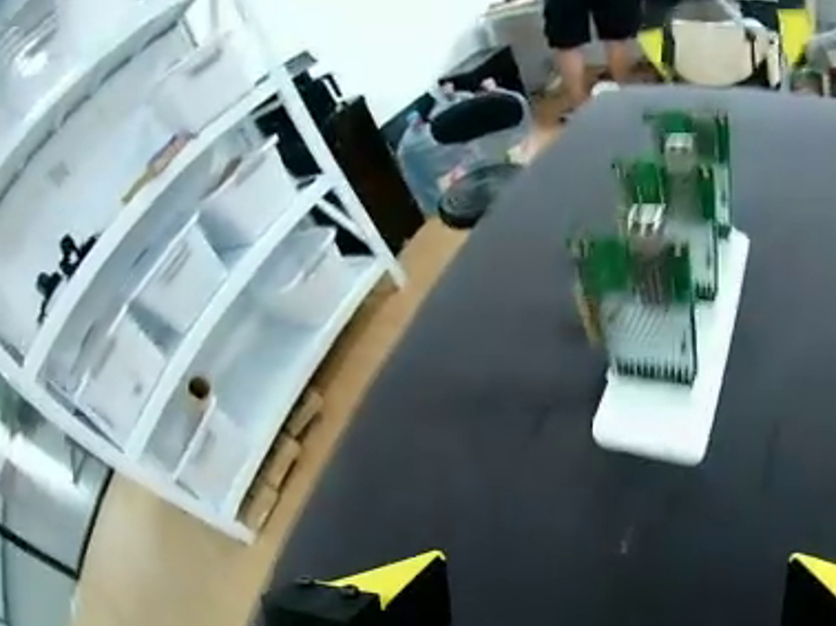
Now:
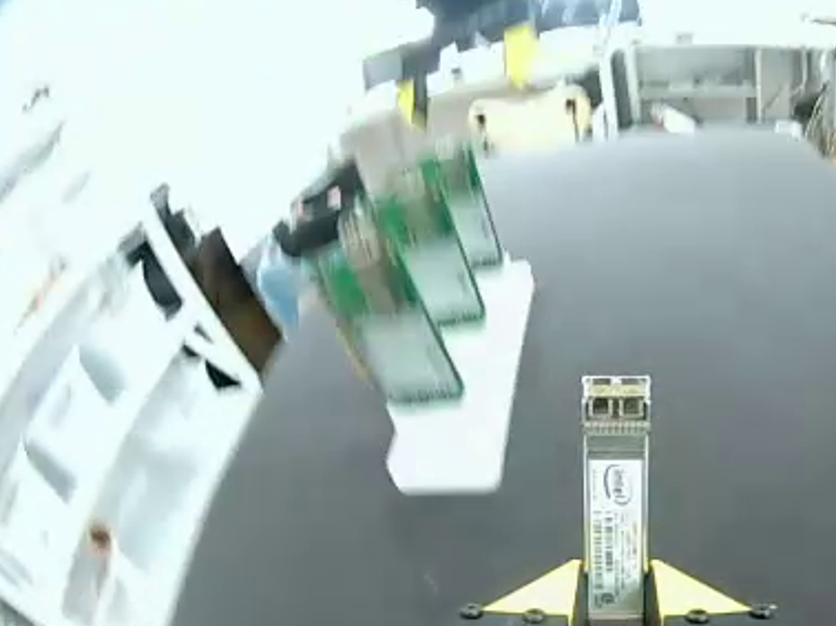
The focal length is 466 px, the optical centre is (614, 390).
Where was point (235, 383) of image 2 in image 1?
[366, 253]
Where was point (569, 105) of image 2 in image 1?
[748, 38]
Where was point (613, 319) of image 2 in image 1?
[822, 316]
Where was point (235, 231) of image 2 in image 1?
[379, 102]
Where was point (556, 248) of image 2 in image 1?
[766, 222]
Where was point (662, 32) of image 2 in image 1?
out of view
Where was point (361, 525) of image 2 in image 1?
[551, 472]
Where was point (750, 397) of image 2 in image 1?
out of view
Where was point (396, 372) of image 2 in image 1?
[631, 344]
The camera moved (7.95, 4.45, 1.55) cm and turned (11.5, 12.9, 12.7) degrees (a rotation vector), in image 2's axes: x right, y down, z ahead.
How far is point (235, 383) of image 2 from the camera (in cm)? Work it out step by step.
In image 1: (366, 253)
Lens distortion: too large to triangulate
Estimated depth ~ 138.0 cm
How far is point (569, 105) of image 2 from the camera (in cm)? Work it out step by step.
In image 1: (748, 38)
Lens distortion: too large to triangulate
Estimated depth ~ 161.0 cm
